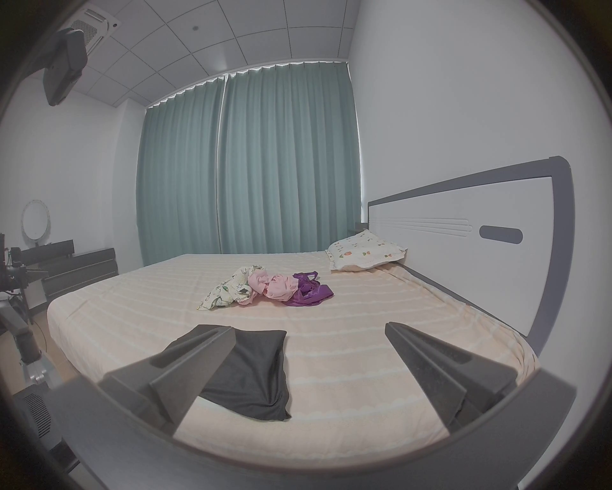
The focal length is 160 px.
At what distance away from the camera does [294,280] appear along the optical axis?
2.144 feet

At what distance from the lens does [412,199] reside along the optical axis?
774 millimetres

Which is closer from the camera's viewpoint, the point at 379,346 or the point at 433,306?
the point at 379,346

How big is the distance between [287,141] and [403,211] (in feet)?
5.030

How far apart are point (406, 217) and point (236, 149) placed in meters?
1.950

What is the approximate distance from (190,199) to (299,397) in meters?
2.376

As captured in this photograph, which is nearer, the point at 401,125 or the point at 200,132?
the point at 401,125

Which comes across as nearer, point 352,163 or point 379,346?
point 379,346

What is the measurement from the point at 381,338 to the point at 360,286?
344 millimetres

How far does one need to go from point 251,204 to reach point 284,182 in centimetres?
45.4

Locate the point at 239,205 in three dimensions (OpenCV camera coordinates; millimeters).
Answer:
(-790, -479, 1861)

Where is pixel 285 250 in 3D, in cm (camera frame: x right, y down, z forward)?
(-23.6, 6.2, 193.3)

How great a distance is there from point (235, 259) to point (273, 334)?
1096 mm

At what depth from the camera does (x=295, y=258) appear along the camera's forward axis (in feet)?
4.330

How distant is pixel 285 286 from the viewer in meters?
0.588

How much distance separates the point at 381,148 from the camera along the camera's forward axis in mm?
1123

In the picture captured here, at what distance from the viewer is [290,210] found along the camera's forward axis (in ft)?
6.088

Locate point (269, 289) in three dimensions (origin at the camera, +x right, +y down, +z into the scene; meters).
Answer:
(-0.125, 0.153, 0.562)

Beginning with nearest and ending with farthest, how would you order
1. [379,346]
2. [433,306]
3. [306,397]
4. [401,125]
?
1. [306,397]
2. [379,346]
3. [433,306]
4. [401,125]

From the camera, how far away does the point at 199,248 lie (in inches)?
76.99

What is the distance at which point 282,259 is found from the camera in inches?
50.77

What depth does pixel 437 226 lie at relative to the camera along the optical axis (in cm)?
59.2

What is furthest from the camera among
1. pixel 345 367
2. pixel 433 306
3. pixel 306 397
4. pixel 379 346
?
pixel 433 306
